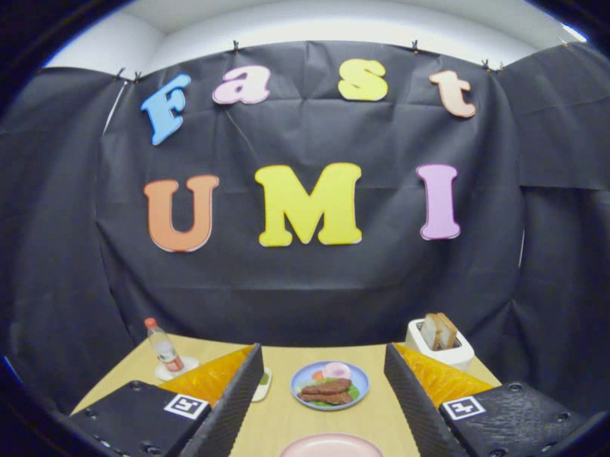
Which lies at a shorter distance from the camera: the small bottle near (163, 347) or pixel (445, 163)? the small bottle near (163, 347)
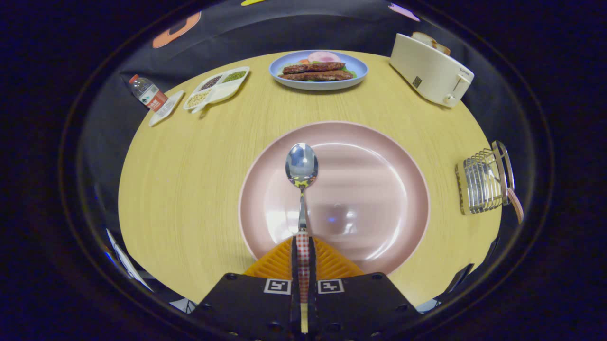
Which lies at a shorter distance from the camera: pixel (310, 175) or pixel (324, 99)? pixel (310, 175)
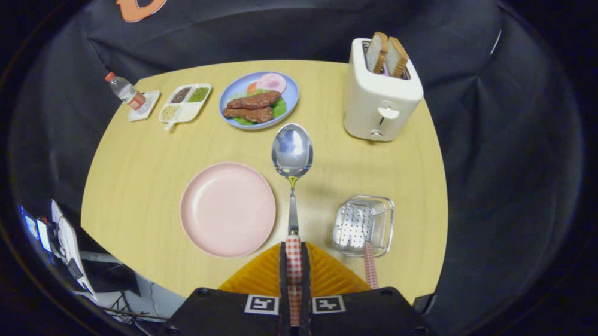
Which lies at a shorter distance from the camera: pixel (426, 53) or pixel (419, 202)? pixel (419, 202)
